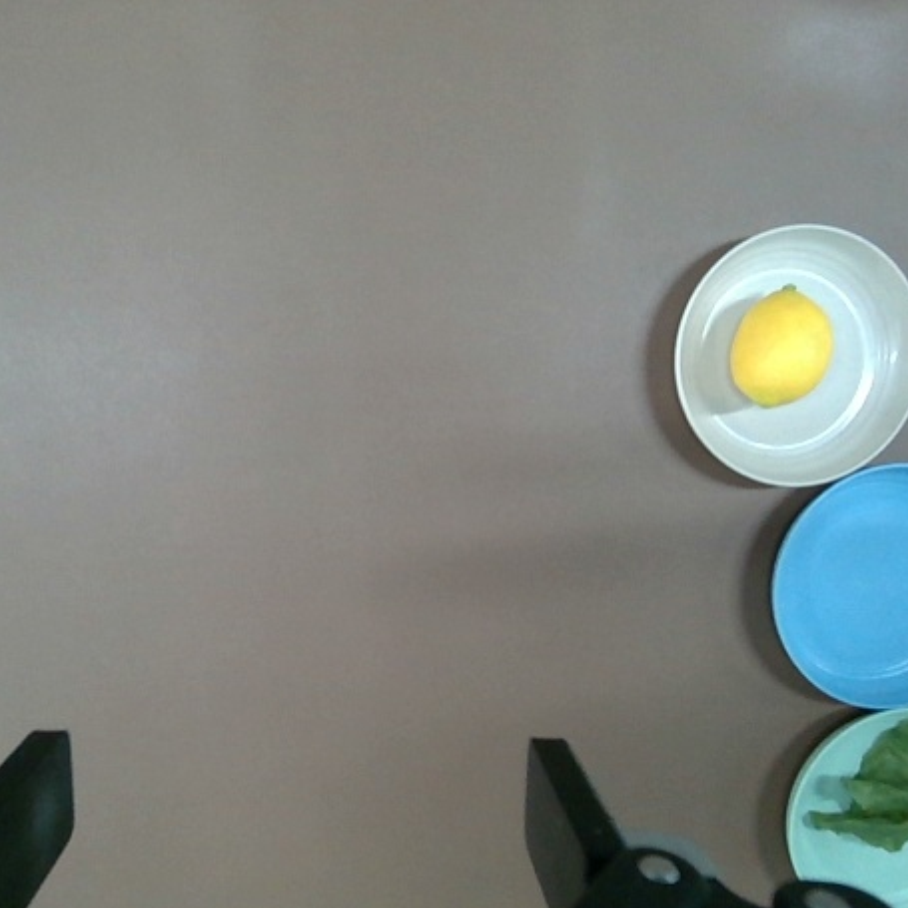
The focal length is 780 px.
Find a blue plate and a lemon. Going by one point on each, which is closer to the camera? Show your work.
Blue plate: pixel (877, 573), depth ≈ 62.3 cm
Lemon: pixel (779, 356), depth ≈ 54.3 cm
Depths: 54.3 < 62.3
Answer: lemon
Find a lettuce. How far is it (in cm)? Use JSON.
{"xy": [899, 783], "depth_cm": 62.1}
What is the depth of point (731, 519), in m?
0.620
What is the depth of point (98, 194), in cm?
56.9
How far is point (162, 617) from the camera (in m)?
0.603
